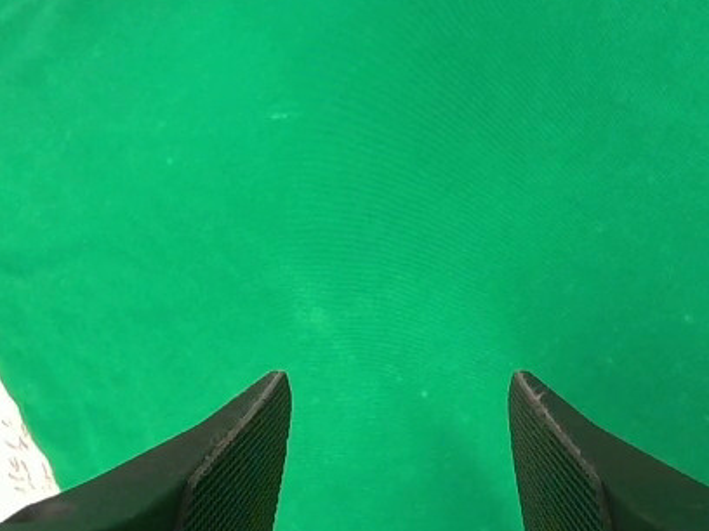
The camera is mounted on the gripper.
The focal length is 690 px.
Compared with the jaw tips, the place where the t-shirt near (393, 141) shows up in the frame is higher.
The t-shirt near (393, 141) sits 11 inches from the camera.
